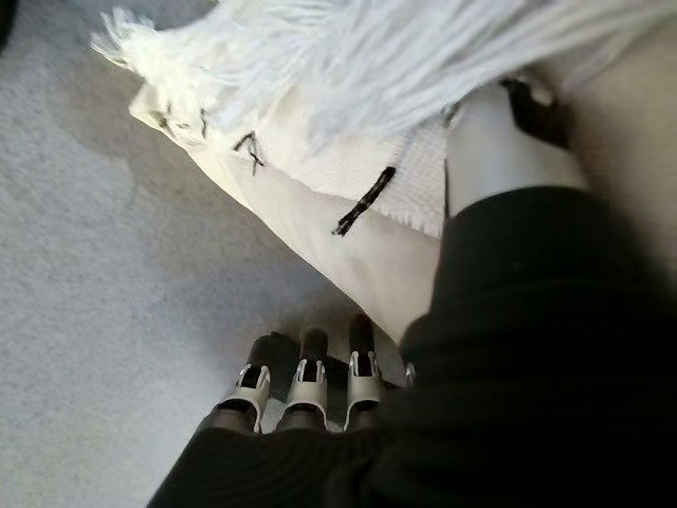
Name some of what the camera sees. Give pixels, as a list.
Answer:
- cushion (317, 95)

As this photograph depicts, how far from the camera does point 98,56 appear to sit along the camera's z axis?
0.22 meters
